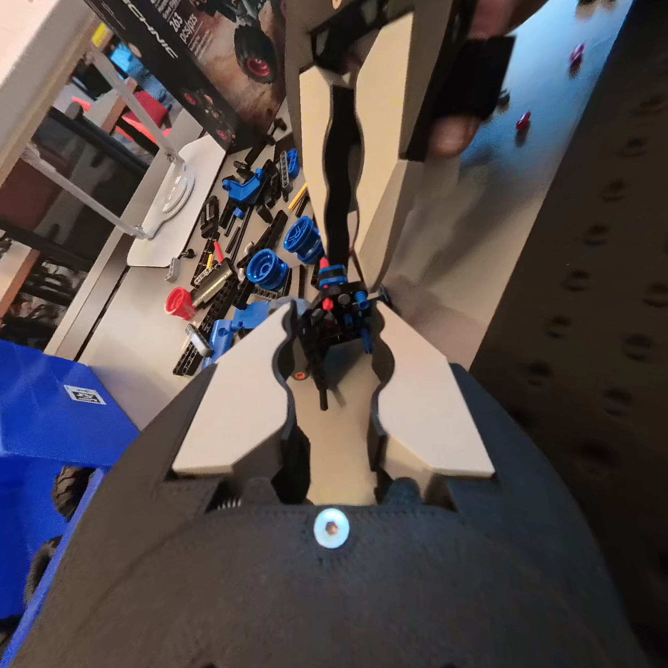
Let me know the depth of the spot at (335, 125).
Answer: 12.9 cm
Let me know the depth of the spot at (49, 240).
Answer: 108.3 cm
Let me know the depth of the spot at (280, 475).
Answer: 17.3 cm
Let me know the depth of the spot at (435, 21).
Answer: 8.6 cm
Let me know the depth of the spot at (399, 67).
Answer: 9.8 cm
Let me know the depth of the spot at (331, 539).
Answer: 5.3 cm
